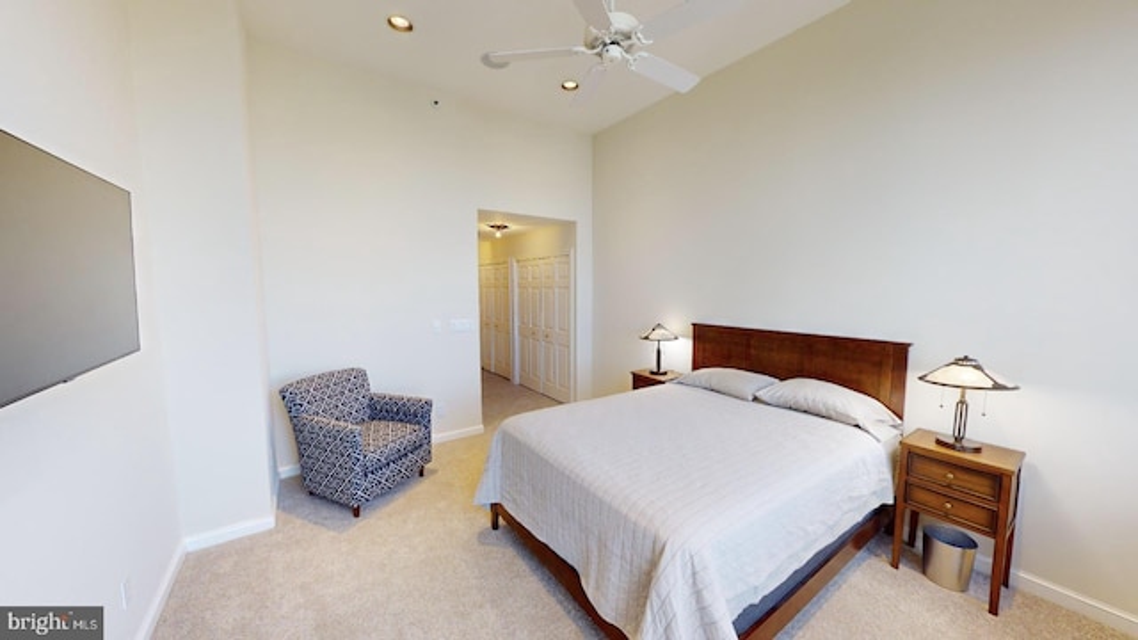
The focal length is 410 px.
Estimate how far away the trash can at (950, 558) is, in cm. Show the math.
Edge pixels: (949, 525), (949, 590)
Physical size ≈ 33.4 cm
Apparent size = 590 − 525 = 65 px
Depth = focal length × physical size / apparent size = 410 × 33.4 / 65 = 210.7 cm
